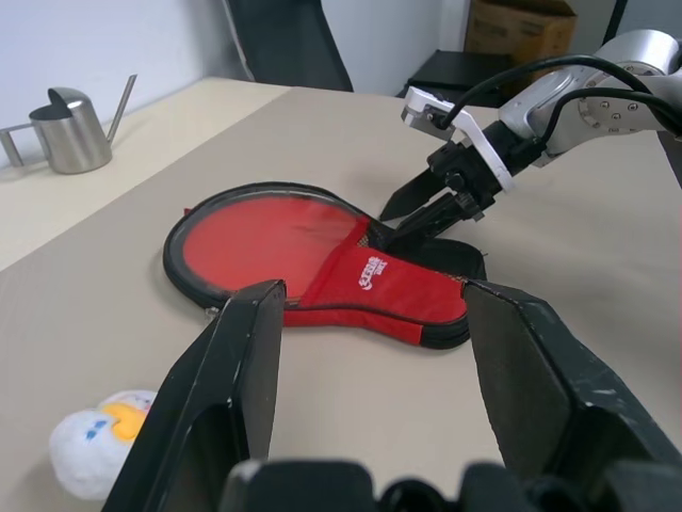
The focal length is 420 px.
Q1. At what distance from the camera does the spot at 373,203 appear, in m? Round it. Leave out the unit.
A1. 0.46

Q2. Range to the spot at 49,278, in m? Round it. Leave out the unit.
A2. 0.37

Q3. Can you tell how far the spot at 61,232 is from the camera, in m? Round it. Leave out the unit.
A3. 0.44

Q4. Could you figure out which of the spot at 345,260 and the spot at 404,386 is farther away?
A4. spot at 345,260

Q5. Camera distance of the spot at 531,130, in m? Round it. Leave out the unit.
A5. 0.32

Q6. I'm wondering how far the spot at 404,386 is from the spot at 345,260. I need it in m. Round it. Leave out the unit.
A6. 0.11

